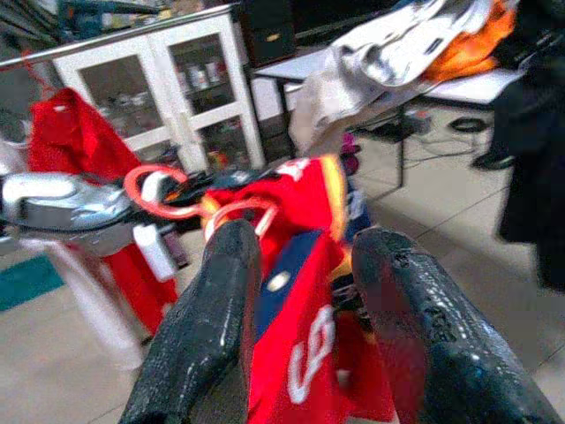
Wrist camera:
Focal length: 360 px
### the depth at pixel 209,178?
Close to 12.9 in.

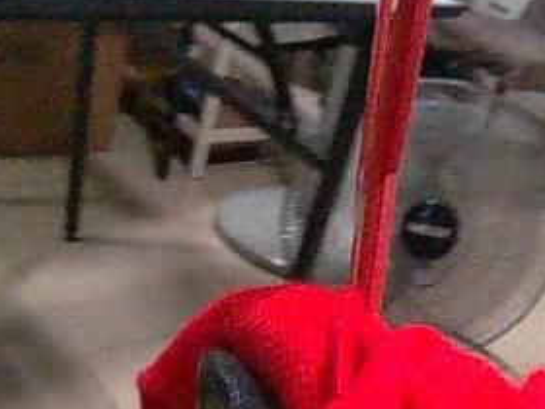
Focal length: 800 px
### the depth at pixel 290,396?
Close to 3.2 in.

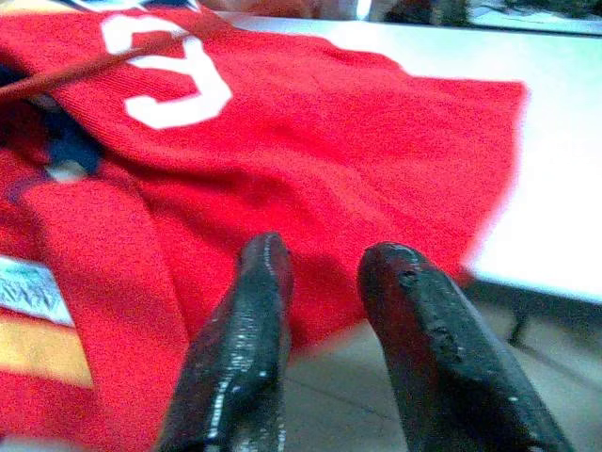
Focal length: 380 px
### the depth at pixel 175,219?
Close to 6.0 in.

